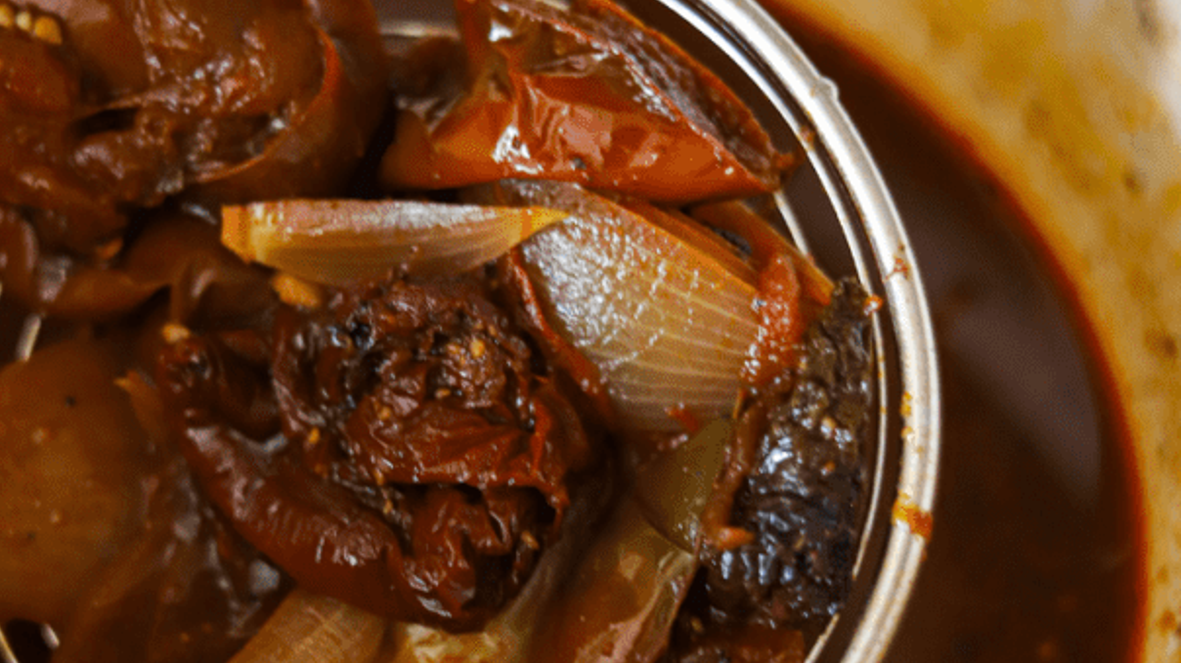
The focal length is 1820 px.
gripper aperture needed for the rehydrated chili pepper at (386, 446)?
3.7 centimeters
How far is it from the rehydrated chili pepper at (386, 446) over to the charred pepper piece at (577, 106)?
4.6 centimeters
